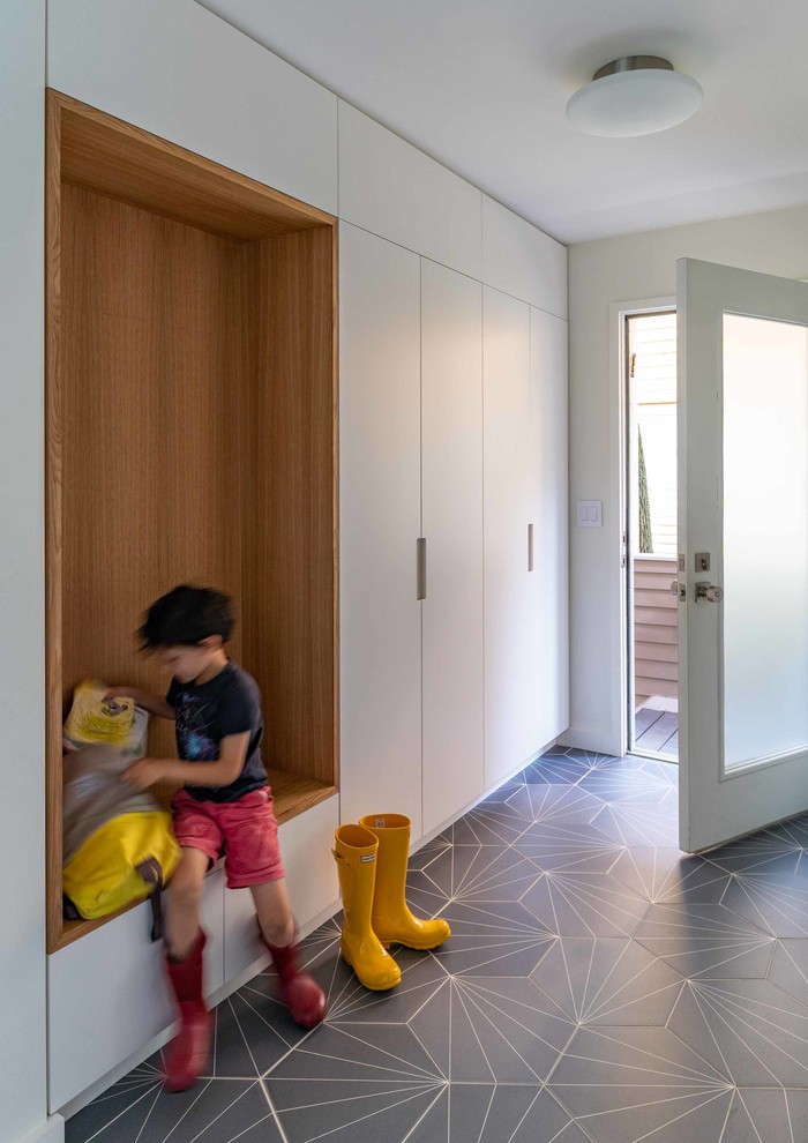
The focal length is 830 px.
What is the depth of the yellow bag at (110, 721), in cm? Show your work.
Edge pixels: (64, 722), (147, 722)
Actual size ≈ 20.8 cm
Size in the image = 147 − 64 = 83 px
Depth = focal length × actual size / size in the image = 830 × 20.8 / 83 = 208.0 cm
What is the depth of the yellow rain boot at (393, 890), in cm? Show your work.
Edge pixels: (370, 814), (421, 950)
Actual size ≈ 41.3 cm
Size in the image = √((421 − 370)² + (950 − 814)²) = 145 px
Depth = focal length × actual size / size in the image = 830 × 41.3 / 145 = 236.4 cm
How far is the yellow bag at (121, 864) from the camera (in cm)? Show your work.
Edge pixels: (63, 893), (175, 839)
Actual size ≈ 26.3 cm
Size in the image = √((175 − 63)² + (893 − 839)²) = 124 px
Depth = focal length × actual size / size in the image = 830 × 26.3 / 124 = 176.0 cm
